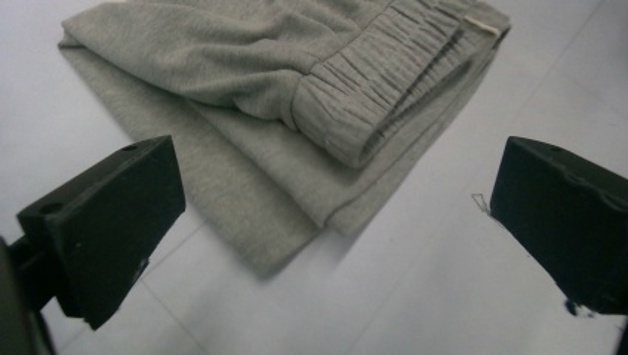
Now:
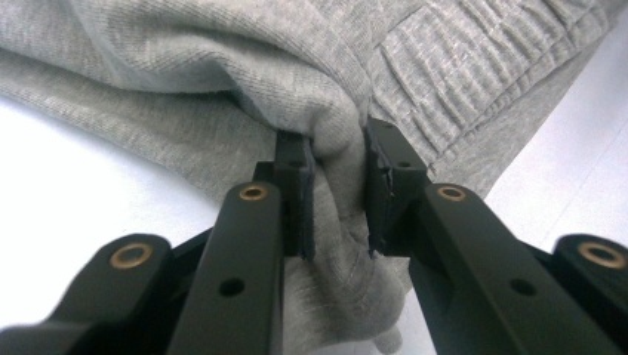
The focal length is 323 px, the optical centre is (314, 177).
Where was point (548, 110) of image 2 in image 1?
[461, 107]
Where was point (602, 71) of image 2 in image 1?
[499, 85]
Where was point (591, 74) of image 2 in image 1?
[492, 87]
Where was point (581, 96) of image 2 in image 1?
[486, 100]
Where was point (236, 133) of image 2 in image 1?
[256, 118]
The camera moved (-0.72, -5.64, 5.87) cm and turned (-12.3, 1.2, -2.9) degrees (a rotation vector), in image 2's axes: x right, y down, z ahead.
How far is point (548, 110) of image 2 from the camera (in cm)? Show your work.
Same point in image 1: (461, 107)
Lens distortion: small
Corrected for the turn = (461, 107) rotated by (12.3, -1.2, 2.9) degrees = (468, 39)
Parallax in x = 468 - 548 = -80 px
Pixels from centre = 468 - 314 = 154 px
Depth = (focal length * move right - pixels from centre * move ahead) / parallax = (323 * (-0.72) - 154 * 5.87) / (-80) = (-232.56 - 903.98) / (-80) = -1136.54 / (-80) = 14.2 cm
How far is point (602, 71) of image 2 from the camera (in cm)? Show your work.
Same point in image 1: (499, 85)
Lens distortion: small
Corrected for the turn = (499, 85) rotated by (12.3, -1.2, 2.9) degrees = (512, 16)
Parallax in x = 512 - 602 = -90 px
Pixels from centre = 512 - 314 = 198 px
Depth = (focal length * move right - pixels from centre * move ahead) / parallax = (323 * (-0.72) - 198 * 5.87) / (-90) = (-232.56 - 1162.26) / (-90) = -1394.82 / (-90) = 15.5 cm
